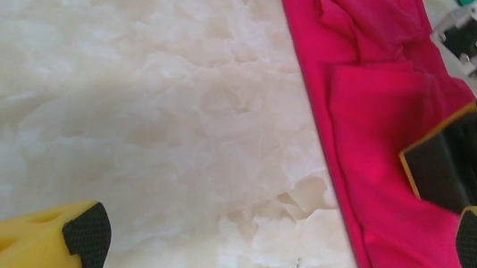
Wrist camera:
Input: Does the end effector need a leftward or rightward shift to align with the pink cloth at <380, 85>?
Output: right
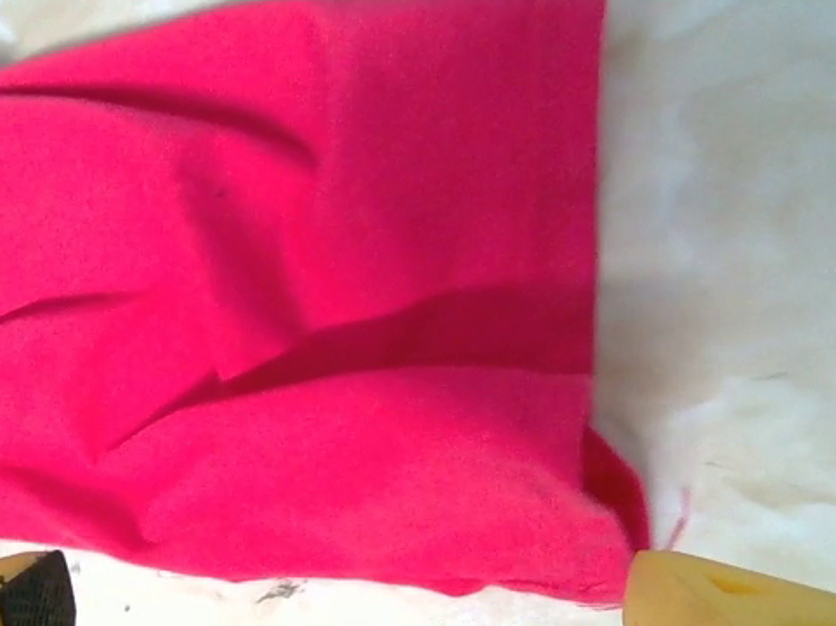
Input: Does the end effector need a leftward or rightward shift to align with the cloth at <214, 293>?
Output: left
